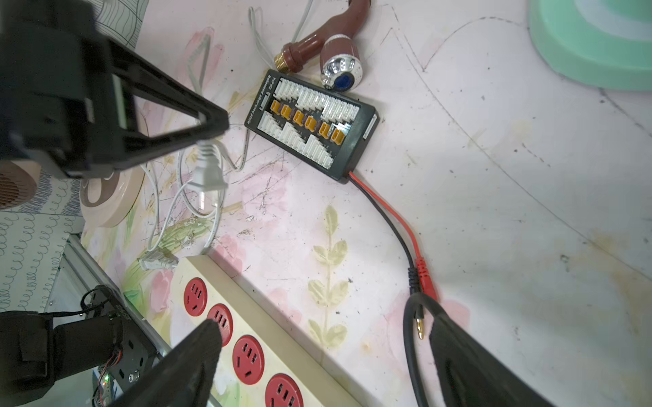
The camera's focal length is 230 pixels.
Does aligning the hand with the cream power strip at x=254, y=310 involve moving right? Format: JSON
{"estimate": false}
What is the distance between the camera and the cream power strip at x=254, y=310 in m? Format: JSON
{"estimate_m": 0.232}
